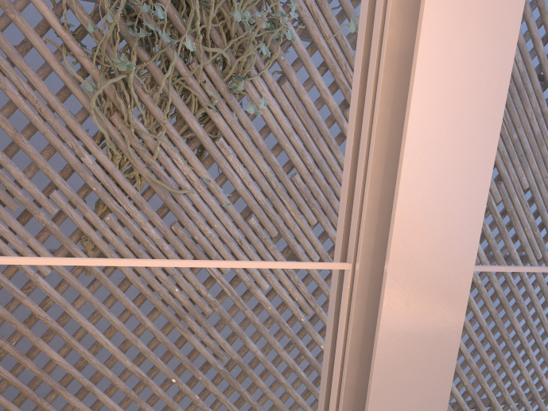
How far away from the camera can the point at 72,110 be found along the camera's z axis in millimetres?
3678

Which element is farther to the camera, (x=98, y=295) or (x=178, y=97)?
(x=98, y=295)

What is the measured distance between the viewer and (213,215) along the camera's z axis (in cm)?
254

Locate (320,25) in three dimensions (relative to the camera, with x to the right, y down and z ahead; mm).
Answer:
(160, -586, 2703)

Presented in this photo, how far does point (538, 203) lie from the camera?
3.37 metres

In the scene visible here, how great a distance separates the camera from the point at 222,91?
253 cm

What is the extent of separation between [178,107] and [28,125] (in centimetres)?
49

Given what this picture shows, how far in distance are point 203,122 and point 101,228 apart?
53 cm

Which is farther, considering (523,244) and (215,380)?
(523,244)

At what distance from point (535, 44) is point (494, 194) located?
60cm

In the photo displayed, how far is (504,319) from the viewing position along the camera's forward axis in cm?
344

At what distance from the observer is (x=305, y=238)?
2.74 m

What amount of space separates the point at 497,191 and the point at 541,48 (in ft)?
1.89

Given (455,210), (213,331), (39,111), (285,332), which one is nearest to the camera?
(455,210)

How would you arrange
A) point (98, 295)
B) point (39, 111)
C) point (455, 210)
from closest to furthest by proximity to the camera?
point (455, 210)
point (39, 111)
point (98, 295)

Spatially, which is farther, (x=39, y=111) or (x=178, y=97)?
(x=178, y=97)

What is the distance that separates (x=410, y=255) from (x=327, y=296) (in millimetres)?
1878

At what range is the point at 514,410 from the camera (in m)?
3.49

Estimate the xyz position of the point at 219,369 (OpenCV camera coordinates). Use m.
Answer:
(-0.21, 0.62, 2.58)

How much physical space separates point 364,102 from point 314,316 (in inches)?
74.5

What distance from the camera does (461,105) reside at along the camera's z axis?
3.19 ft

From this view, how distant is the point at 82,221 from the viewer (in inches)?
90.6

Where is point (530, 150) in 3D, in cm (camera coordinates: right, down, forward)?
(116, -22, 329)
